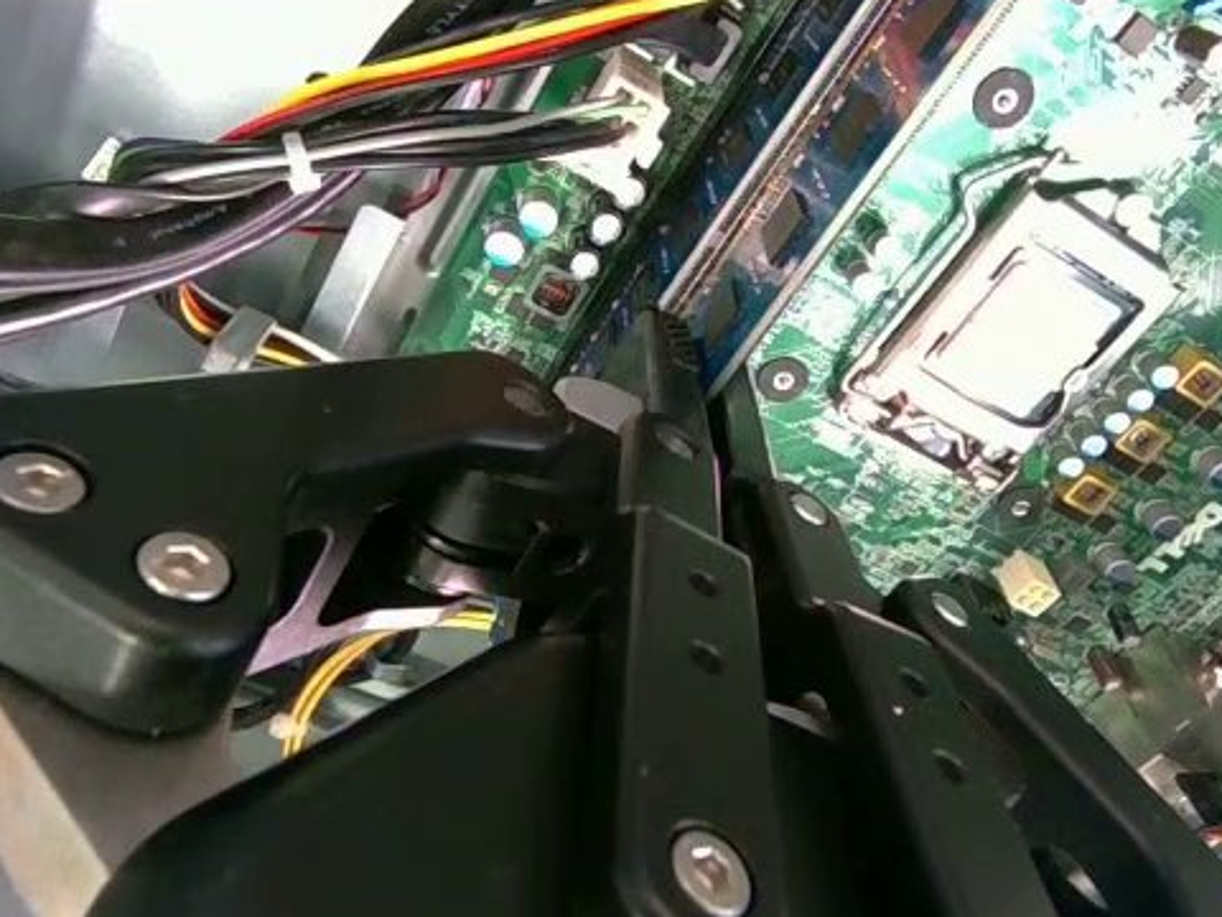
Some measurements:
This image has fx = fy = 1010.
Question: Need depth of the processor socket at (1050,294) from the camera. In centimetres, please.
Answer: roughly 21.8 cm

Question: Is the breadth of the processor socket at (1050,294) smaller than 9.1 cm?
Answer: yes

